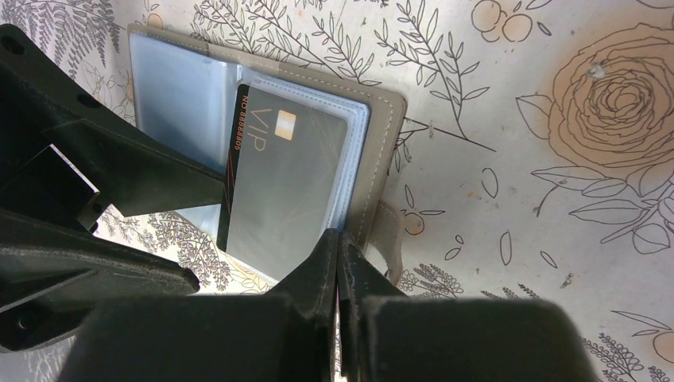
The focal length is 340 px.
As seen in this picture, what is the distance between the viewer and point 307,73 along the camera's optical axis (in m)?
0.145

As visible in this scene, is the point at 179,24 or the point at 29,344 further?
the point at 179,24

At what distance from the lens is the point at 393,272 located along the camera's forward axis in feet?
0.482

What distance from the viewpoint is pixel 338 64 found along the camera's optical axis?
13.7cm

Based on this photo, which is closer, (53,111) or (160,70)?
(53,111)

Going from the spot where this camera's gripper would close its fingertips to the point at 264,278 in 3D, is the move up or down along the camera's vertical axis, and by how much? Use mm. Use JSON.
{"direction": "down", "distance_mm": 24}

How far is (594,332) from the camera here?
0.378 ft

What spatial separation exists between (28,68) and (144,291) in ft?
0.359

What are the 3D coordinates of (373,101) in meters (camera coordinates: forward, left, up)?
(0.132, -0.013, 0.036)

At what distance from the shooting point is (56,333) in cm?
14.0

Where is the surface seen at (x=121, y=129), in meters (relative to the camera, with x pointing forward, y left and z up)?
(0.159, 0.102, 0.031)

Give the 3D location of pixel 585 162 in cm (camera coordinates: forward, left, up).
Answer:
(10.5, -7.6, 1.0)

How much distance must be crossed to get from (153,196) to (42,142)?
5.3cm

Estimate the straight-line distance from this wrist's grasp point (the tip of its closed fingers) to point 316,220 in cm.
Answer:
1.2

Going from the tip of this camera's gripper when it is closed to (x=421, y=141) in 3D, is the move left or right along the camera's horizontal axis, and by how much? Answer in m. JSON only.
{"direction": "right", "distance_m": 0.031}

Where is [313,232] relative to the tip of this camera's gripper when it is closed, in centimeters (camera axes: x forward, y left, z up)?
(0.3, 1.1, 0.2)

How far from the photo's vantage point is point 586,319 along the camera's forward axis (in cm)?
11.5

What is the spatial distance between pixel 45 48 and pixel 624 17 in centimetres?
33.5

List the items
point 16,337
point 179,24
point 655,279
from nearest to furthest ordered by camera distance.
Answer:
point 655,279
point 16,337
point 179,24

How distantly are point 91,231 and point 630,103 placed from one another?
0.800ft

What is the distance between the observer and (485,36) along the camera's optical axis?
110mm

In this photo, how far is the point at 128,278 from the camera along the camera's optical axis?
0.418ft

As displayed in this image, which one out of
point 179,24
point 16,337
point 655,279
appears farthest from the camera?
point 179,24

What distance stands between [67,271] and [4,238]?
0.022m

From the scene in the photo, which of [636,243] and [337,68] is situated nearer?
[636,243]

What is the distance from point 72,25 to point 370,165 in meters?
0.229

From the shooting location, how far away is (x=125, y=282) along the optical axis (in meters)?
0.129
